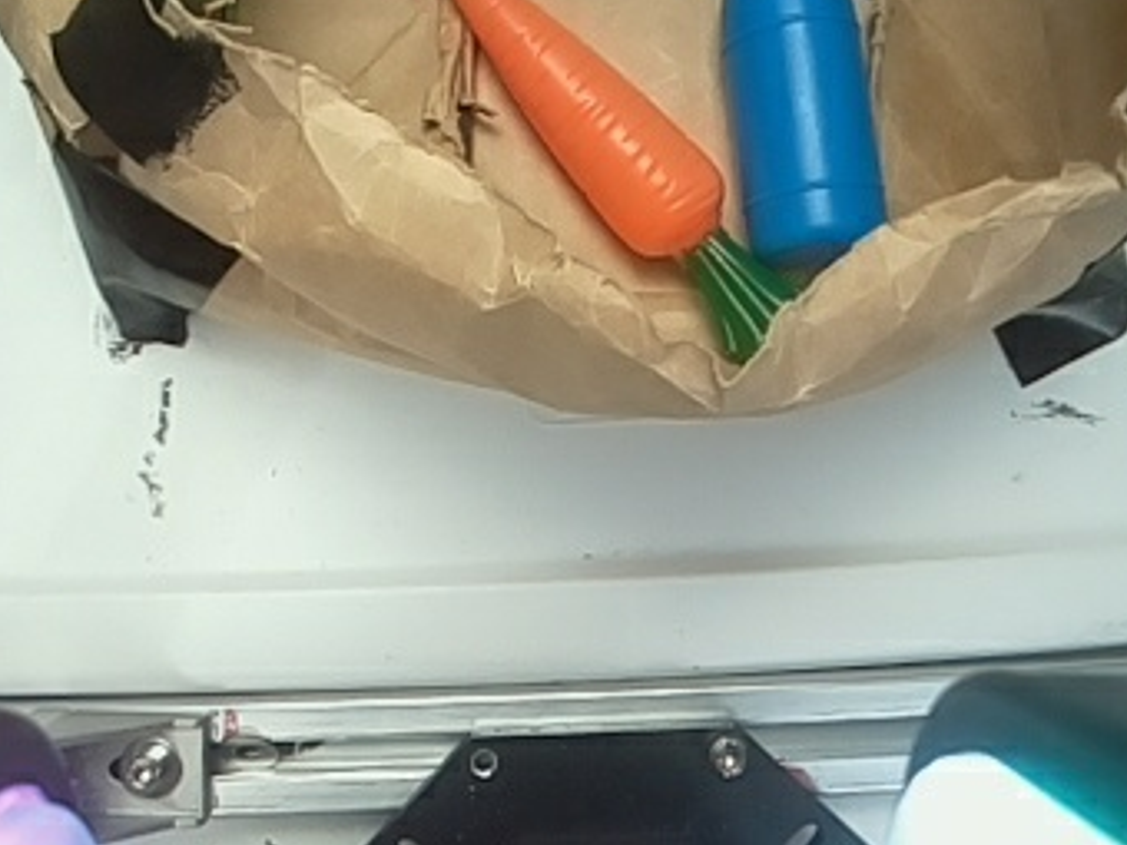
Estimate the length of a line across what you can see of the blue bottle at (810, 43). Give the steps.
Actual span ≈ 3.3 cm
Opposite edges: (723, 56), (861, 37)
Span in pixels = √((861 − 723)² + (56 − 37)²) = 139 px
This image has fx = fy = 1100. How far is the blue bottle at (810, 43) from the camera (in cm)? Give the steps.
Distance from the camera = focal length × actual span ÷ span in pixels = 1100 × 3.3 ÷ 139 = 26.1 cm
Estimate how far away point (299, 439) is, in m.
0.287
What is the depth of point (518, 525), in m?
0.284
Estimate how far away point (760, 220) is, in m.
0.258
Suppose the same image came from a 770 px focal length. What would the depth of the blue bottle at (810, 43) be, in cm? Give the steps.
Distance from the camera = focal length × actual span ÷ span in pixels = 770 × 3.3 ÷ 139 = 18.3 cm
